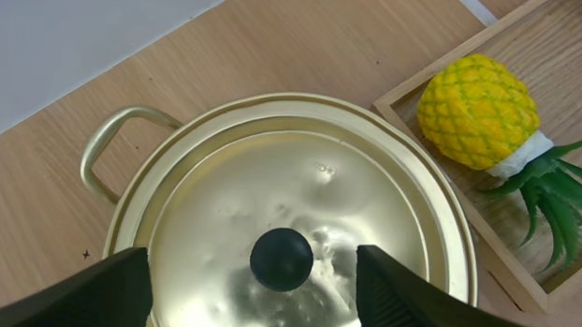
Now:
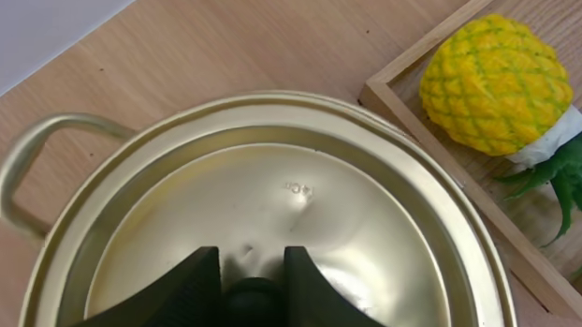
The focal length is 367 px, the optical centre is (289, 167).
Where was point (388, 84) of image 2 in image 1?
[392, 106]
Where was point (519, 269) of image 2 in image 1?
[496, 270]
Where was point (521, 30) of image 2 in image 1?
[499, 68]
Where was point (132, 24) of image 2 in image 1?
[179, 43]
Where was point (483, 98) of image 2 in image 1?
[466, 119]
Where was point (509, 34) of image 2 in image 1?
[488, 70]
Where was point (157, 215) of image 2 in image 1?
[199, 190]
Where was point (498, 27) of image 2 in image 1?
[479, 64]
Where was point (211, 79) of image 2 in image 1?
[243, 92]
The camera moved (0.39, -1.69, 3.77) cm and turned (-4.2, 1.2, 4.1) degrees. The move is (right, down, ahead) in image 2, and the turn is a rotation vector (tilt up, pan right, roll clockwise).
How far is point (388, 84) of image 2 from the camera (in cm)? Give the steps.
Same point in image 1: (392, 106)
Lens distortion: small
Corrected for the turn = (392, 106) rotated by (4.2, -1.2, -4.1) degrees = (380, 71)
Parallax in y = 71 - 84 = -13 px
Pixels from centre = 71 - 167 = -96 px
Depth = (focal length × move down - pixels from centre × move ahead) / parallax = (367 × (-1.69) - (-96) × 3.77) / (-13) = (-620.23 - (-361.92)) / (-13) = -258.31 / (-13) = 19.9 cm
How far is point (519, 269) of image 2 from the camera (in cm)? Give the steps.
Same point in image 1: (496, 270)
Lens distortion: small
Corrected for the turn = (496, 270) rotated by (4.2, -1.2, -4.1) degrees = (488, 226)
Parallax in y = 226 - 269 = -43 px
Pixels from centre = 226 - 167 = 59 px
Depth = (focal length × move down - pixels from centre × move ahead) / parallax = (367 × (-1.69) - 59 × 3.77) / (-43) = (-620.23 - 222.43) / (-43) = -842.66 / (-43) = 19.6 cm
